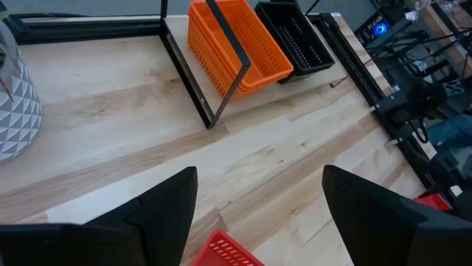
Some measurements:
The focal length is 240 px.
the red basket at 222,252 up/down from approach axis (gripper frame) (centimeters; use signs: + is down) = 19.8
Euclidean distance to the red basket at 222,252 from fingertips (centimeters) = 24.9
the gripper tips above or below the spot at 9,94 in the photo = below
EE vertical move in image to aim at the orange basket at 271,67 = up
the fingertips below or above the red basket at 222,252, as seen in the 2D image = above
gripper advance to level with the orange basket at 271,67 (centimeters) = 32.5
